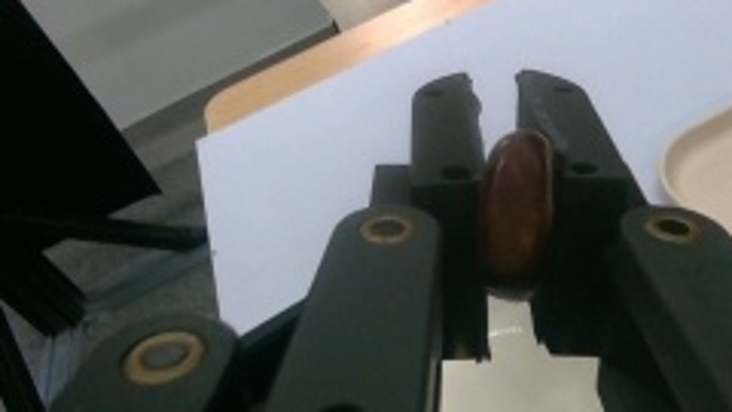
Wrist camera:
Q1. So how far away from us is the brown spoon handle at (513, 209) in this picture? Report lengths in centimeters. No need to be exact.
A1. 9 cm.

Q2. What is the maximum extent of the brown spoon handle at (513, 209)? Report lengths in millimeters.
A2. 22 mm.

